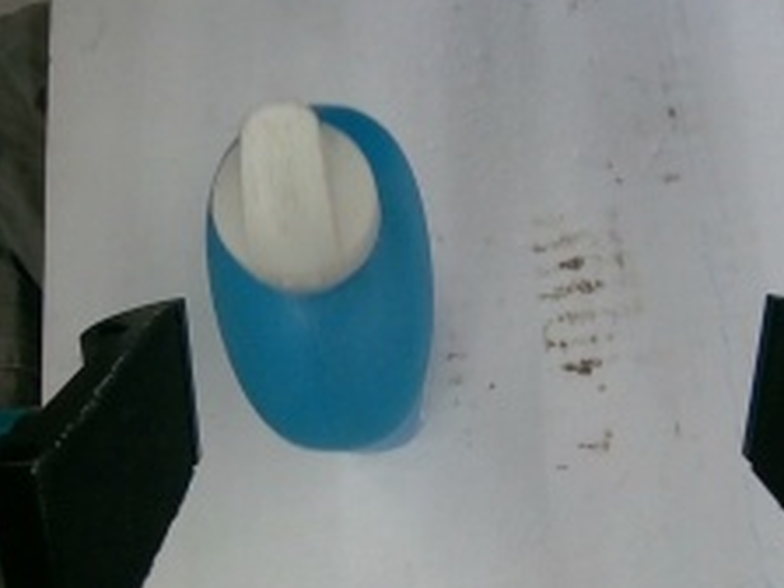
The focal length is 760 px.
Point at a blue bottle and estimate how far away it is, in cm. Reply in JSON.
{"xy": [316, 225], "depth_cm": 14.5}
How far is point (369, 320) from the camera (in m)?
0.164
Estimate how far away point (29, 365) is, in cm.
38.1
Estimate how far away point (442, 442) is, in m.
0.324
